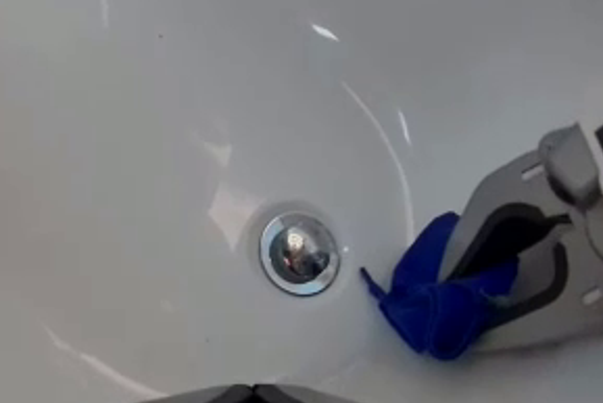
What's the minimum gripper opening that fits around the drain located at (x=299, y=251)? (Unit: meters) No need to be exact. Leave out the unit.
0.07
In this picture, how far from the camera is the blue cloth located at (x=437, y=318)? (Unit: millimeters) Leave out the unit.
177
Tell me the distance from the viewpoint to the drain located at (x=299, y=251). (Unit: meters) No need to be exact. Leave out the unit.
0.26
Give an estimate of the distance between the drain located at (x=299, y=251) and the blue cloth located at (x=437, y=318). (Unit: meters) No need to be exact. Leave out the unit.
0.12
